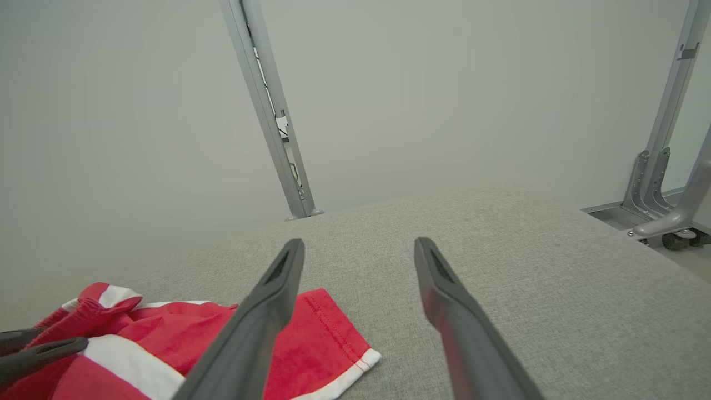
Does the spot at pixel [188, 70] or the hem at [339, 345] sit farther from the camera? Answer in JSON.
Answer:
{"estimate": "spot at pixel [188, 70]"}
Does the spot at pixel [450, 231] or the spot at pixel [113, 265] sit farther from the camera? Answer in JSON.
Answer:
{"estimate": "spot at pixel [113, 265]"}
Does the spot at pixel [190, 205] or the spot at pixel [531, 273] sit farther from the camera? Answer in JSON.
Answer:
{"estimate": "spot at pixel [190, 205]"}
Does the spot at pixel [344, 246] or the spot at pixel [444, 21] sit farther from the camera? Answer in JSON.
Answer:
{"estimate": "spot at pixel [444, 21]"}
